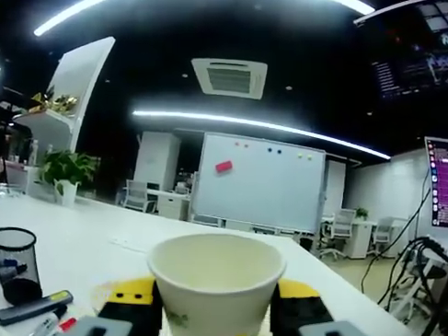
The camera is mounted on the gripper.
Tell me how far into the scene the whiteboard near <271, 188> sits, measured from the camera. Answer in cm. 129.3cm
Next, the distance between the whiteboard near <271, 188> and the paper cup near <216, 280>. Answer in cm. 122.9cm
Please work out how wide the whiteboard near <271, 188> is. Answer in cm. 58.7cm
